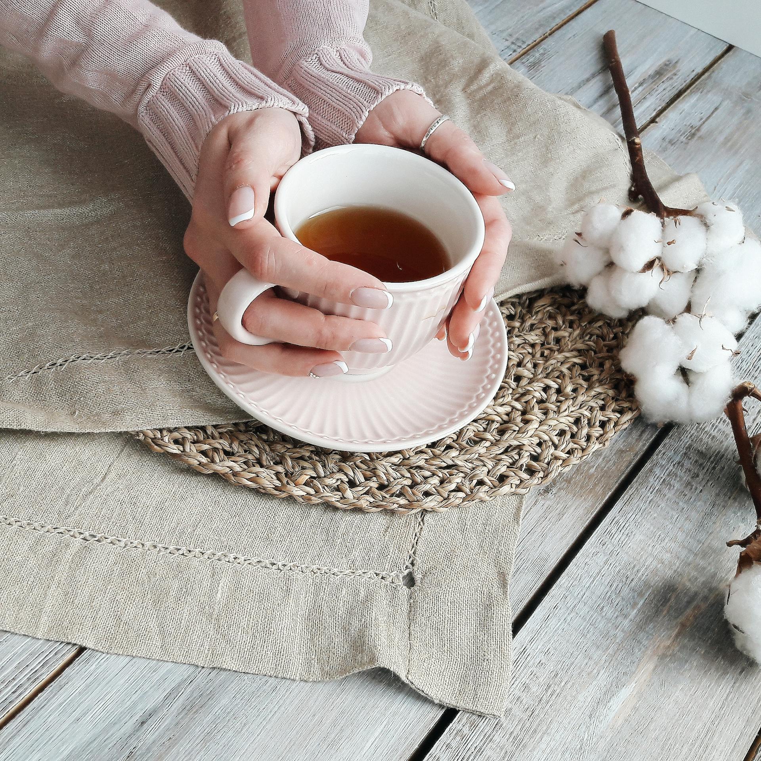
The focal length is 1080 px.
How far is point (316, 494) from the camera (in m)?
0.52
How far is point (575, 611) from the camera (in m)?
0.52
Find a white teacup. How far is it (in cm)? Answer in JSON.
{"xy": [384, 192], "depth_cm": 53.3}
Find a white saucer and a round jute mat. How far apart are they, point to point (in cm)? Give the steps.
White saucer: at (366, 402), depth ≈ 53.3 cm
Round jute mat: at (459, 464), depth ≈ 54.3 cm
Gap in the image plane ≈ 5.6 cm
Depth gap = 54.3 - 53.3 = 1.0 cm
Distance = √(gap in the image plane² + depth gap²) = √(5.6² + 1.0²) = 5.7 cm
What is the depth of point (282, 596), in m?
0.51
